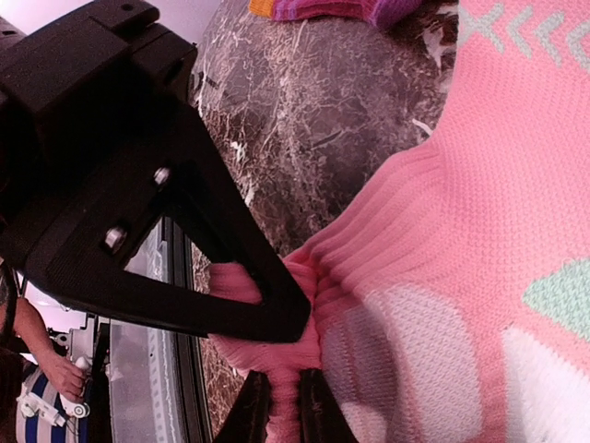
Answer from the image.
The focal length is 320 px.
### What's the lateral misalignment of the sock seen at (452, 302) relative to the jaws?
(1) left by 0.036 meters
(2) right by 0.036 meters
2

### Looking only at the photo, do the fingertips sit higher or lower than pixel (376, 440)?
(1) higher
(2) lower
1

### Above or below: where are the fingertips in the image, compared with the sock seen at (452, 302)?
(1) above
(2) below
2

